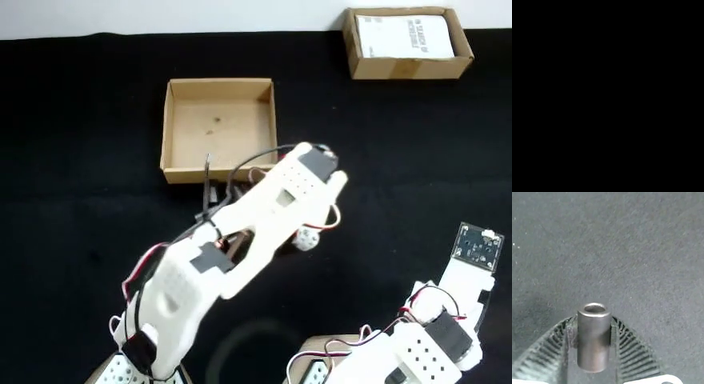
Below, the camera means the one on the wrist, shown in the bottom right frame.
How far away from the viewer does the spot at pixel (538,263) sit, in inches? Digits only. 6.6
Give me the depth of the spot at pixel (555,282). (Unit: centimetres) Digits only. 17.0
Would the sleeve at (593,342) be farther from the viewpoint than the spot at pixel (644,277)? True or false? False.
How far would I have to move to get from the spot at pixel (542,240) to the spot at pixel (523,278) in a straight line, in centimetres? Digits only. 3.4
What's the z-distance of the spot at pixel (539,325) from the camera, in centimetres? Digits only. 16.5
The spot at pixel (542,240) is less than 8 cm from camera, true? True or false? False.
